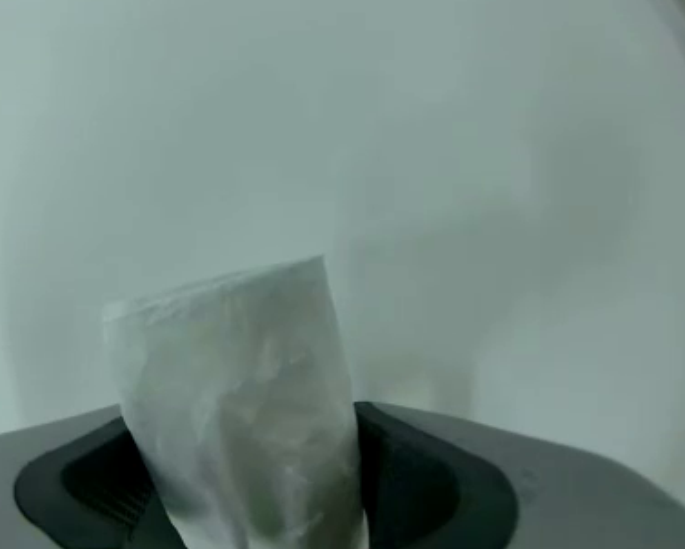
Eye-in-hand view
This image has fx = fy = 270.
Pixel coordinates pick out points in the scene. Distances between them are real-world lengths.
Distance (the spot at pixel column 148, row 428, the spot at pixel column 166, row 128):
187 millimetres
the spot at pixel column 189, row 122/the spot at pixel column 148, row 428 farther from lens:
the spot at pixel column 189, row 122
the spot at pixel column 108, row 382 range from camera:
139 millimetres
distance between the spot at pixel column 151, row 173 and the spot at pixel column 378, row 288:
165 millimetres
